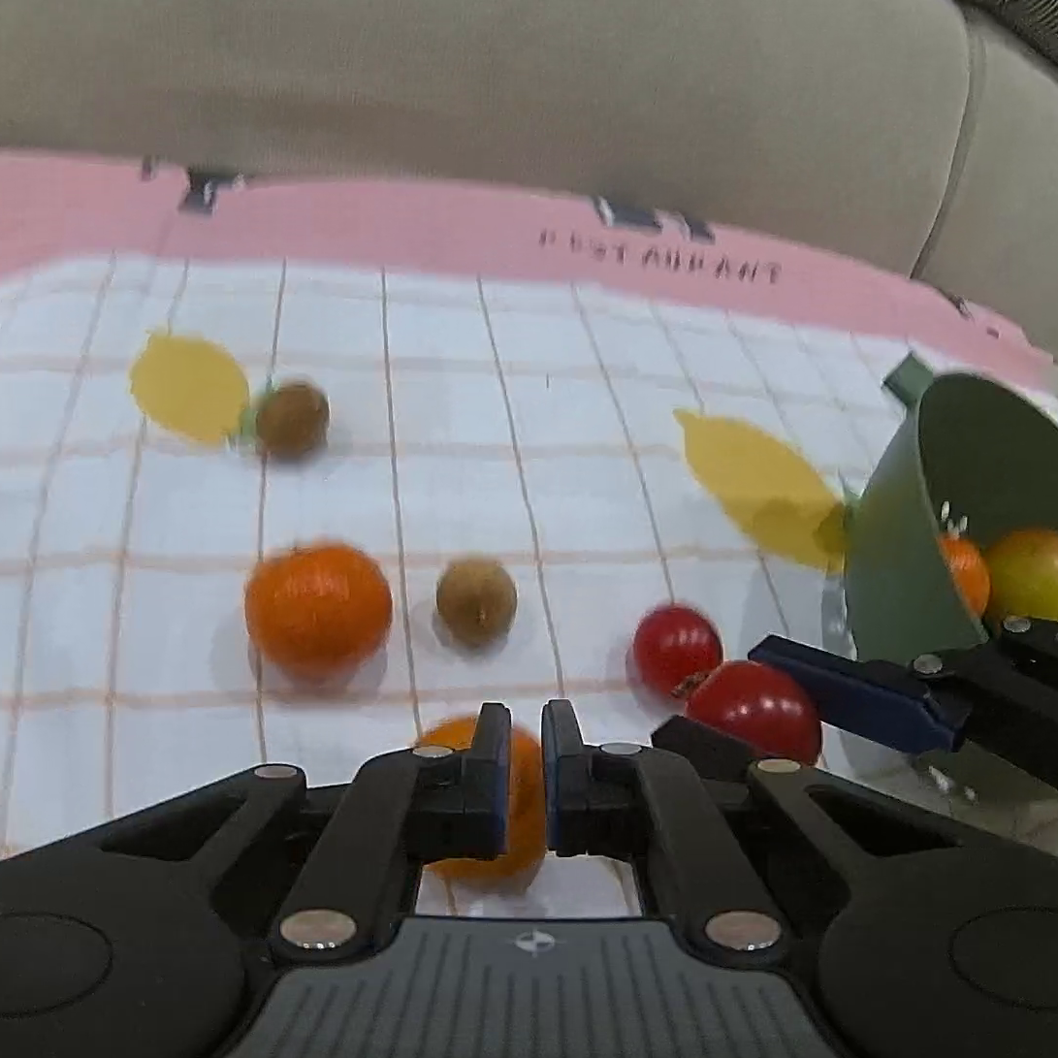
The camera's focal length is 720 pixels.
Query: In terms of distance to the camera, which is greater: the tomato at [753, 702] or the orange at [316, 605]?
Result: the orange
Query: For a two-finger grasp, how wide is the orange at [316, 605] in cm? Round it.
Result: ~4 cm
